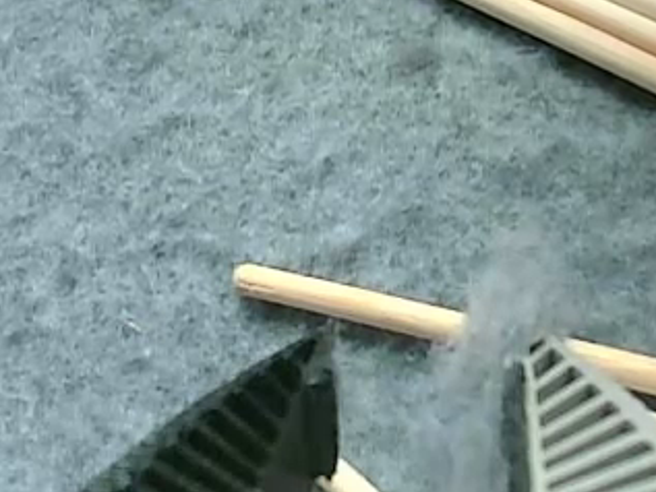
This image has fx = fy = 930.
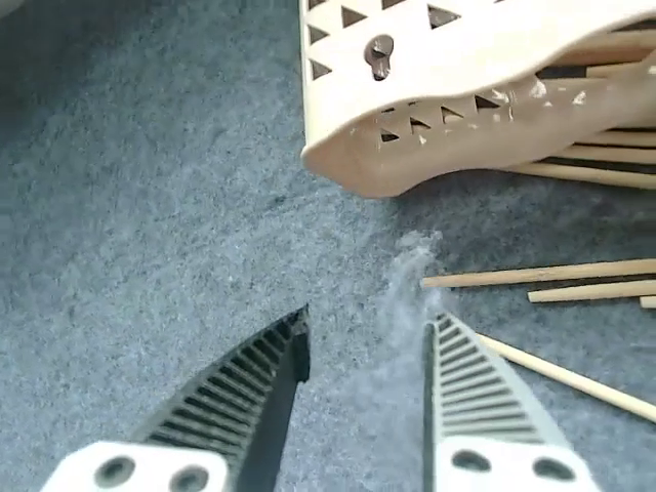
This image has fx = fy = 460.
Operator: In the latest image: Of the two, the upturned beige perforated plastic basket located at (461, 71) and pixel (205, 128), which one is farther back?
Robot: Pixel (205, 128).
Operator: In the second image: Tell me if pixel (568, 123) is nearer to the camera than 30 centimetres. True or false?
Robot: True.
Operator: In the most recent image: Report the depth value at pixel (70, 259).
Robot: 37.1 centimetres.
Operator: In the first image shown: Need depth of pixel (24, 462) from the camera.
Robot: 17.4 centimetres.
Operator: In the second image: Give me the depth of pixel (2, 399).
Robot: 40.6 centimetres.
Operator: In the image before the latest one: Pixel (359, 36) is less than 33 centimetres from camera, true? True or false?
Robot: True.
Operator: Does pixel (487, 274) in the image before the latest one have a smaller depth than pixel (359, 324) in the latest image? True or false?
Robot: True.
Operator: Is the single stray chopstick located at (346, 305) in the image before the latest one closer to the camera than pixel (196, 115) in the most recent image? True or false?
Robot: True.
